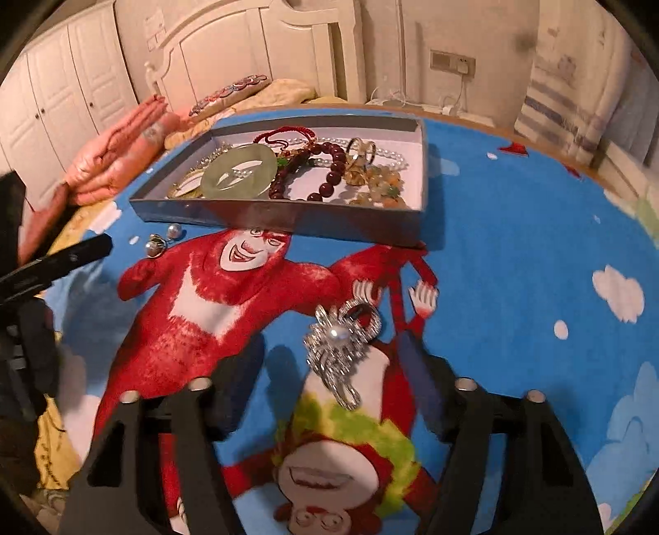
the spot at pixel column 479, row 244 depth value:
15.7 cm
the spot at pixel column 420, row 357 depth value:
8.9 cm
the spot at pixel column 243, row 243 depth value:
18.0 cm
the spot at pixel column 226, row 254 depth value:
17.6 cm
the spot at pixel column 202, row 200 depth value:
17.3 cm
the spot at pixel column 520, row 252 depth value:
14.8 cm
